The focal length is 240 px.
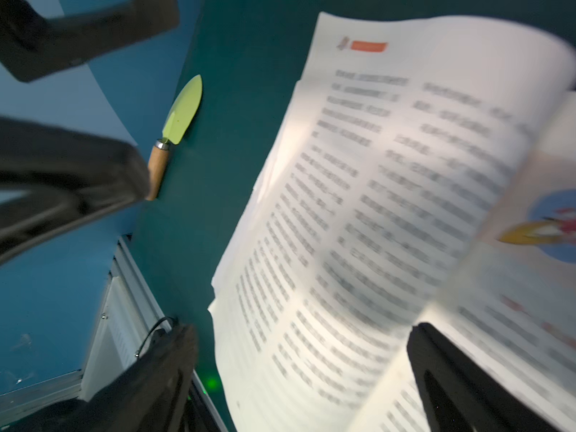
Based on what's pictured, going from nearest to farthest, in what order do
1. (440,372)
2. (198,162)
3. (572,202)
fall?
1. (440,372)
2. (572,202)
3. (198,162)

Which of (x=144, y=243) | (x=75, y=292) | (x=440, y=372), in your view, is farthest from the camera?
(x=75, y=292)

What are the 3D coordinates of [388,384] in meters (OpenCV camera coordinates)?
(0.062, 0.095, 0.148)

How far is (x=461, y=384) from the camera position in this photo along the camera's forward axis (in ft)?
0.213

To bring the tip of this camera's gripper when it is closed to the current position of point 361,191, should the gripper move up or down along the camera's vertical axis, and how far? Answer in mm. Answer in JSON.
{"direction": "up", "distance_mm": 62}

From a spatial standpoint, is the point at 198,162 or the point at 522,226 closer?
the point at 522,226

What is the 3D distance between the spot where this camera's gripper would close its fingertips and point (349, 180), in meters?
0.097

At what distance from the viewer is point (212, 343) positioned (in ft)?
0.846

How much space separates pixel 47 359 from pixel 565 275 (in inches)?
28.47

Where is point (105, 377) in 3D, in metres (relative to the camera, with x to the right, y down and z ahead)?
(-0.308, 0.254, 0.431)

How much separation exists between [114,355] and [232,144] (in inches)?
15.60

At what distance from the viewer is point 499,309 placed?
0.119 metres

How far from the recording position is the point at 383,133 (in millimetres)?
145

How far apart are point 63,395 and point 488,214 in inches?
28.01

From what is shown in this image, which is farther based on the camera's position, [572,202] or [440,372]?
[572,202]

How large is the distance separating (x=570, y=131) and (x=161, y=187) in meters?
0.425

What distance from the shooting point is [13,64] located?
95 millimetres

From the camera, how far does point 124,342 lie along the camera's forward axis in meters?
0.398

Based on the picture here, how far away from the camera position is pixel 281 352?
0.171 meters

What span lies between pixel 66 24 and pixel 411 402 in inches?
9.16

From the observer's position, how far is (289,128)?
8.39 inches

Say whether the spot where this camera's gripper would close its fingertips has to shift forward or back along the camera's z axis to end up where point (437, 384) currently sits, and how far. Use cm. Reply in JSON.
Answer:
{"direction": "back", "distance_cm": 2.2}

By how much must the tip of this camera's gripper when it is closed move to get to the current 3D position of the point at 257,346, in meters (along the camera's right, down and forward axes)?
(-0.027, 0.047, 0.096)

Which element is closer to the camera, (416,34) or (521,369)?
(521,369)

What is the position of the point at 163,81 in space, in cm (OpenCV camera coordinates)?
(-19.9, -20.2, 39.1)

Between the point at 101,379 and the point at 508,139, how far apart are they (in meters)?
0.619

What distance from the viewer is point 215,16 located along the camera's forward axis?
1.093ft
